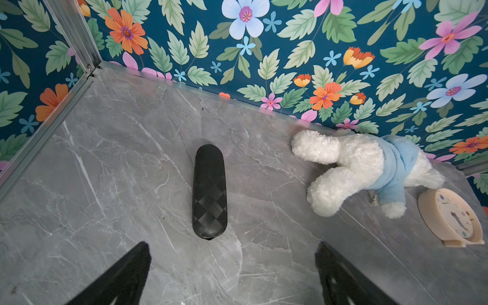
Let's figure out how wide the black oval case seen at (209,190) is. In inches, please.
~2.4in
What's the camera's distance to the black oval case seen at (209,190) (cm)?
~30.3cm
